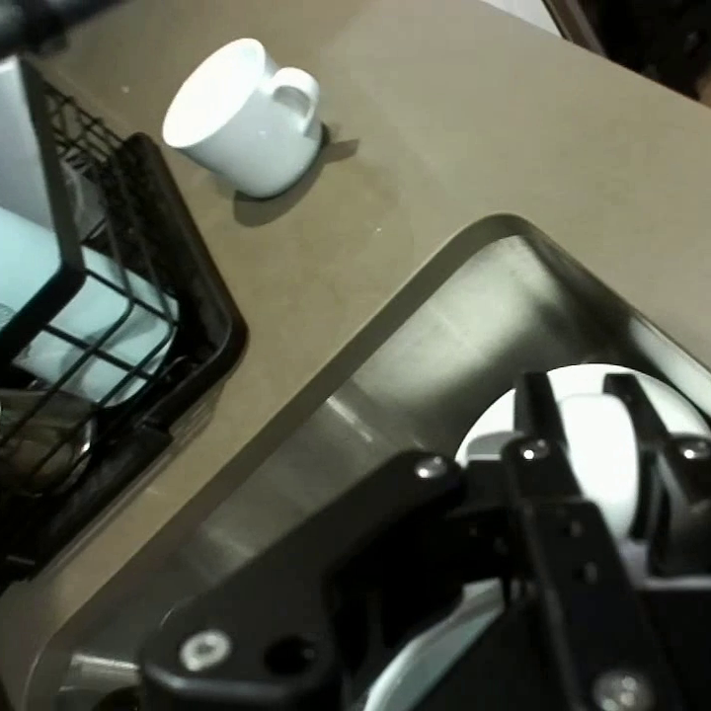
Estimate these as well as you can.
The white mug @ x=241, y=117 is approximately 96 mm in width.
Along the camera's viewing axis, the handle is 450 mm out.
